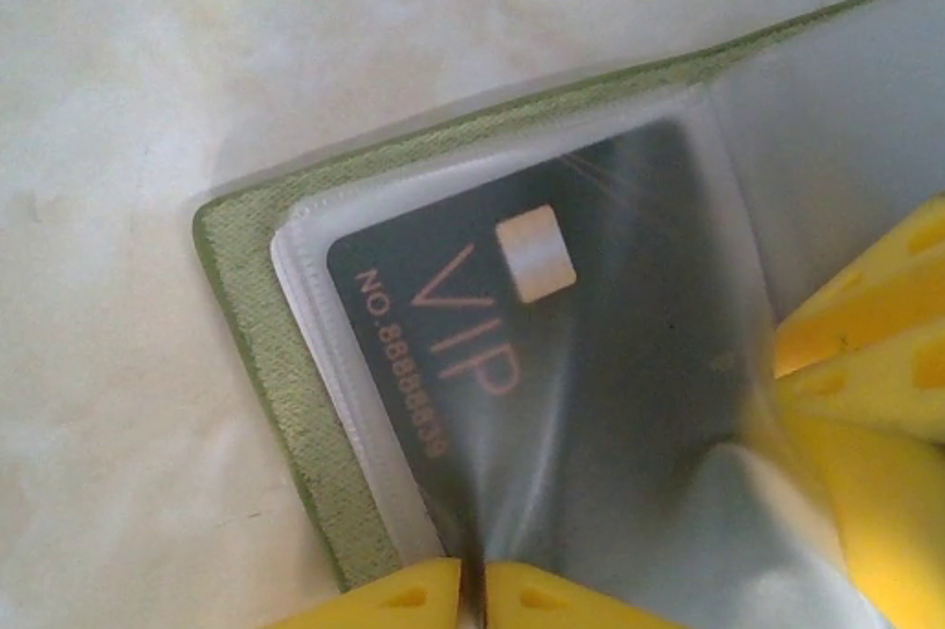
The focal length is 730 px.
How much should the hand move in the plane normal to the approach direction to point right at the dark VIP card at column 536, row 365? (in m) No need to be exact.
right by 0.01 metres, up by 0.03 metres
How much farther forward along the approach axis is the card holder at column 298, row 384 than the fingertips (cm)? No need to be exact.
1 centimetre
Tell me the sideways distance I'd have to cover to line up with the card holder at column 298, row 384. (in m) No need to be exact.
left by 0.02 metres
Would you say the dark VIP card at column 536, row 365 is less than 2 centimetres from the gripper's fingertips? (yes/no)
no
